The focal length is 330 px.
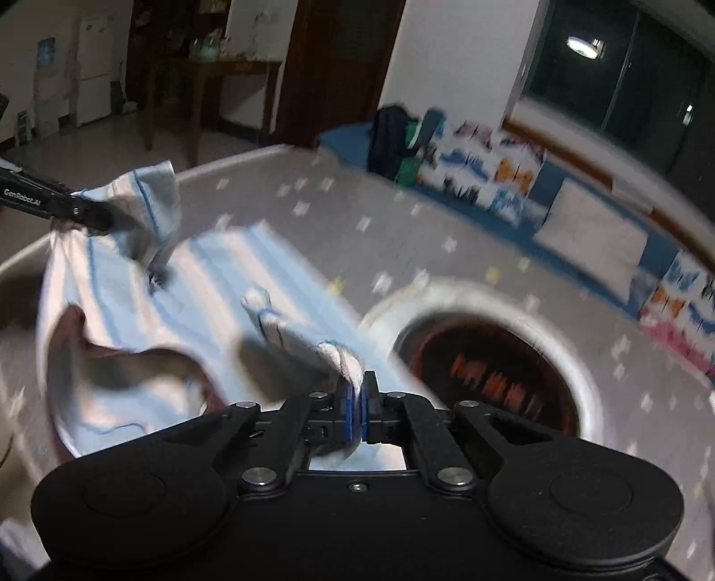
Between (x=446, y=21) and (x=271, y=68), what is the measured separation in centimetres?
135.5

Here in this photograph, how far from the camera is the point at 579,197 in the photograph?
1.449 meters

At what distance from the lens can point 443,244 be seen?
52.8 centimetres

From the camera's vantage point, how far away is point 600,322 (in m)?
0.477

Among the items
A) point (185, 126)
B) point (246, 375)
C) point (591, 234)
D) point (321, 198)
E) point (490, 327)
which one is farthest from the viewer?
point (185, 126)

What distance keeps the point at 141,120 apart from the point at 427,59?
316.8 centimetres

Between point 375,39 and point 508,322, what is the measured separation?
2456 millimetres

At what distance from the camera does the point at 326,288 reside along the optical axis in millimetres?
379

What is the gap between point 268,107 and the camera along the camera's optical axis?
2337mm

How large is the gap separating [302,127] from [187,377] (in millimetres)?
2788

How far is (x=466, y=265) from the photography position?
0.497 m

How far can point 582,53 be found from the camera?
153.6 centimetres

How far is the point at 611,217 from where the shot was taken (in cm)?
137.7

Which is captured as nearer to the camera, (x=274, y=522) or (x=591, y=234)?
(x=274, y=522)

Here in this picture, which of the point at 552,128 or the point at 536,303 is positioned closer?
the point at 536,303

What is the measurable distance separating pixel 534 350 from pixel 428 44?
2061 millimetres

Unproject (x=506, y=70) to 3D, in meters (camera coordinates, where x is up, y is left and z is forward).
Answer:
(1.342, -0.864, 1.477)

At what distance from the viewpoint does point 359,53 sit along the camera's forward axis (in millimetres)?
2030

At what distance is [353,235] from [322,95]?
2.436 m

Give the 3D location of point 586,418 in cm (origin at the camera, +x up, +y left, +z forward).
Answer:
(-14.6, -27.4, 31.5)

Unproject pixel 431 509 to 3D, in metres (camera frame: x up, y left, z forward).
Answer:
(-0.037, -0.013, 0.049)

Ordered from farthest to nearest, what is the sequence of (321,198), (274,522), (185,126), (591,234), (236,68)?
(185,126) > (236,68) > (591,234) > (321,198) > (274,522)

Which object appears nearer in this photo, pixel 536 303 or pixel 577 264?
pixel 536 303
